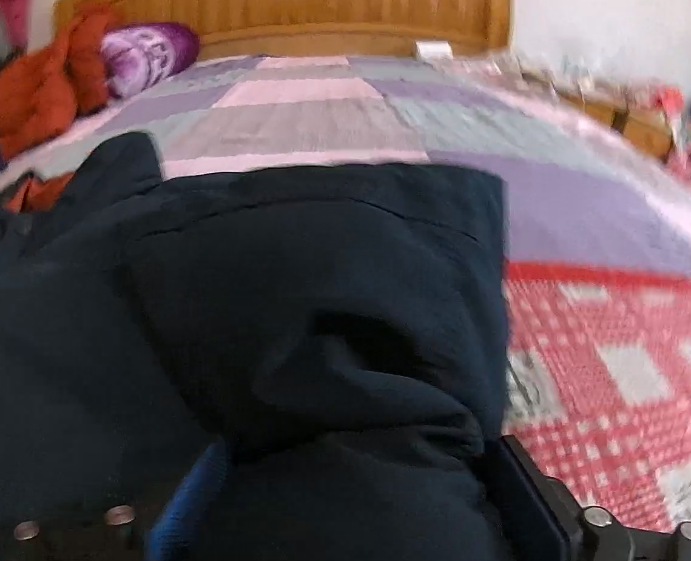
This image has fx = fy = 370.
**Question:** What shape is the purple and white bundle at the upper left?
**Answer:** Roughly cylindrical

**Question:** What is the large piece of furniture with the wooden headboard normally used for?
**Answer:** Sleeping on

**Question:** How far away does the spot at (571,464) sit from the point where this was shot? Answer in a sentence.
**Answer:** From the look of it, the spot at (571,464) is 113 millimetres from the camera.

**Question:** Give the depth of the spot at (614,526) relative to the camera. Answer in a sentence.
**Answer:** The distance from the camera to the spot at (614,526) is 51 millimetres.

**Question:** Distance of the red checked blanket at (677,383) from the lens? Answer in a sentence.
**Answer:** From the viewpoint of this photo, the red checked blanket at (677,383) is 140 millimetres away.

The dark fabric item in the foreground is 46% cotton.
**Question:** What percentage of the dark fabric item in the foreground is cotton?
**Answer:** The dark fabric item is 46% cotton.

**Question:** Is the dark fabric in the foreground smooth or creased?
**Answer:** Creased

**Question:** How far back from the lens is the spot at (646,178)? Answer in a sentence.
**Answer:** Along the camera's viewing axis, the spot at (646,178) is 448 millimetres out.

